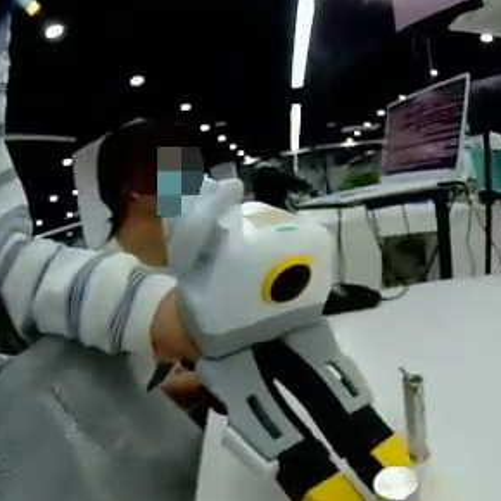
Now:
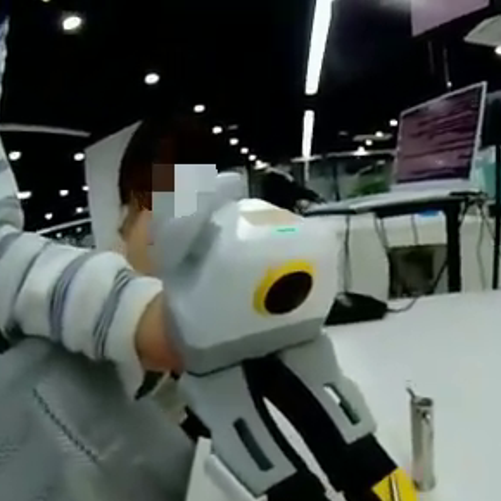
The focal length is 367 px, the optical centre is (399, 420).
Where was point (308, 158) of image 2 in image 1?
[297, 151]
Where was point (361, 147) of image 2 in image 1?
[350, 138]
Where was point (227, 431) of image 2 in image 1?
[241, 406]
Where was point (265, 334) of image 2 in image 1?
[271, 320]
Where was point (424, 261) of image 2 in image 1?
[416, 249]
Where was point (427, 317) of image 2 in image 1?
[419, 303]
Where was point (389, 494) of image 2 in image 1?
[386, 457]
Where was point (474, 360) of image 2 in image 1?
[464, 342]
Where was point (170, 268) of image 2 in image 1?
[184, 266]
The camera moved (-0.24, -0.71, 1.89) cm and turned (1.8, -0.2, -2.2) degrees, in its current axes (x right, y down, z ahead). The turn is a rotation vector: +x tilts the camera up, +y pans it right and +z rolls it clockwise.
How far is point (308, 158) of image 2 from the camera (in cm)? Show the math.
Same point in image 1: (297, 151)
Lens distortion: too large to triangulate
Depth by eye ≈ 420.7 cm
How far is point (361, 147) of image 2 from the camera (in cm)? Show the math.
Same point in image 1: (350, 138)
Lens distortion: too large to triangulate
Depth by eye ≈ 423.5 cm
